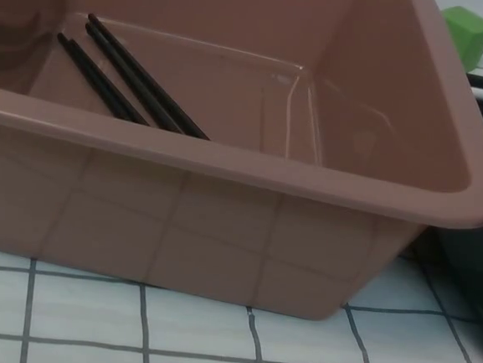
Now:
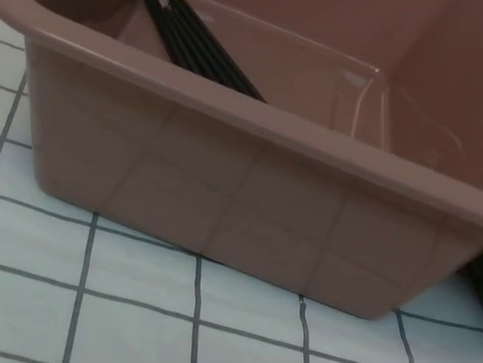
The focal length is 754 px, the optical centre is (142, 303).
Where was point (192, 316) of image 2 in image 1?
[141, 346]
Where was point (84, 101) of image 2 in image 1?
out of view
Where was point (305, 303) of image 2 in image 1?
[253, 314]
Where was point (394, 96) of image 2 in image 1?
[320, 91]
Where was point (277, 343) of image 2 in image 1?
[229, 359]
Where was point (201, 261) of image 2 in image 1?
[145, 289]
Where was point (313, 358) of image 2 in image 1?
out of view
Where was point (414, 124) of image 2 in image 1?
[341, 117]
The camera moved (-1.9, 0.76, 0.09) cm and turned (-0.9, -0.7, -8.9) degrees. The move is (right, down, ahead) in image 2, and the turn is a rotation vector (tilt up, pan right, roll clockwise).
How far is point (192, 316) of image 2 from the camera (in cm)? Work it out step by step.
In image 1: (141, 346)
Lens distortion: small
Corrected for the turn = (141, 346) rotated by (0.9, 0.7, 8.9) degrees = (144, 334)
Disparity in x = 144 − 192 = -48 px
Pixels from centre = 144 − 142 = 2 px
Depth = (focal length × move right − pixels from centre × move ahead) / disparity = (754 × (-1.9) − 2 × 0.09) / (-48) = (-1432.6 − 0.18) / (-48) = -1432.78 / (-48) = 29.8 cm
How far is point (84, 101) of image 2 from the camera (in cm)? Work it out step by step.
In image 1: out of view, so can't triangulate
Depth ≈ 26.7 cm
